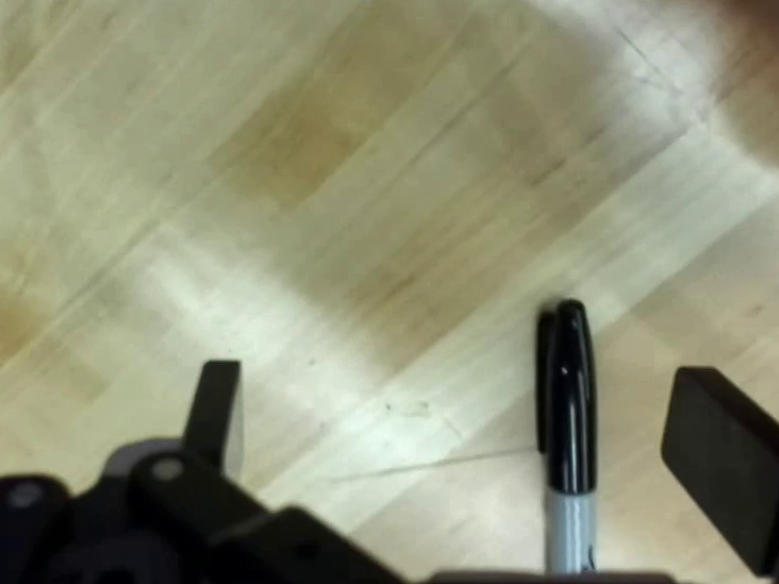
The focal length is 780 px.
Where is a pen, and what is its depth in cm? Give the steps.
Location: (566, 395)
Endpoints: (537, 437), (595, 435)
Span in the image = √((595 - 537)² + (437 - 435)²) = 58 px
Physical span ≈ 1.5 cm
Distance from the camera = focal length · physical span / span in the image = 780 · 1.5 / 58 = 20.2 cm
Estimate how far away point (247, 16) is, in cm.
21.3
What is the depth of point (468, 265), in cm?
21.3
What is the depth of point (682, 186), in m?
0.200
